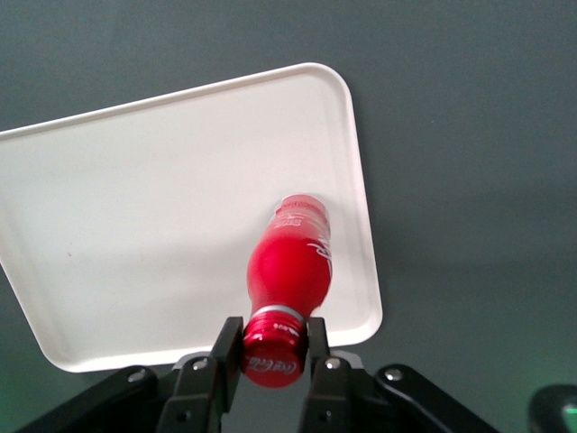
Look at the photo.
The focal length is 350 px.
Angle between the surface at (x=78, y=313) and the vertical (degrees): 90
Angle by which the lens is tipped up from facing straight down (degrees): 17
